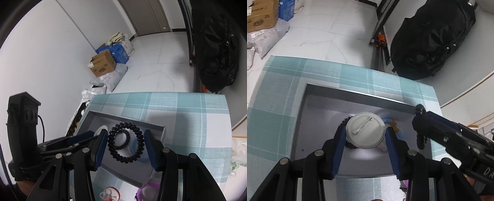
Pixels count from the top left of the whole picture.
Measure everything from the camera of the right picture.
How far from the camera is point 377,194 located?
147mm

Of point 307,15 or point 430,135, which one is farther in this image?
point 307,15

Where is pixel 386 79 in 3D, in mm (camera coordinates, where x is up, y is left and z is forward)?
(47, -36, 270)

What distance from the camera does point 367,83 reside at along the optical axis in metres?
0.242

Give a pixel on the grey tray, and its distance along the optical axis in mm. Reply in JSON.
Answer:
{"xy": [357, 95], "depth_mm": 149}

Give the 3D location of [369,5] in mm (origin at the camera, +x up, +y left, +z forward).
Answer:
(1731, 5, 1694)

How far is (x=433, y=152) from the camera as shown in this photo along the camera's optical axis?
0.749ft

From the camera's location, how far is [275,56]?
17.4cm

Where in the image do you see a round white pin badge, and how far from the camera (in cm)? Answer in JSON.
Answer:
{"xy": [365, 133], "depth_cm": 12.1}

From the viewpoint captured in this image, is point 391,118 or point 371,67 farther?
point 371,67

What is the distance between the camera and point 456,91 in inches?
14.65

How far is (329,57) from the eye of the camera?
2.547 feet

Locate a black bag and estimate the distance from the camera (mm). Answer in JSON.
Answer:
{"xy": [433, 36], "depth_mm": 328}

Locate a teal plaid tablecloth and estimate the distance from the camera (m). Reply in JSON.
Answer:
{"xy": [273, 116], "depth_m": 0.135}

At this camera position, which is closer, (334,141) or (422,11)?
(334,141)

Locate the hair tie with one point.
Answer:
(421,141)

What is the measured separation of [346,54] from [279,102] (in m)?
0.789

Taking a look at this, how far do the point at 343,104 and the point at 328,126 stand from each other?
42 mm

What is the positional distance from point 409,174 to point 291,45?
38.65 inches

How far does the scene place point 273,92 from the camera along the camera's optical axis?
149 mm

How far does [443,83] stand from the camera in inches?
17.33

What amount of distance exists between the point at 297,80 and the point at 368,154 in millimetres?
172
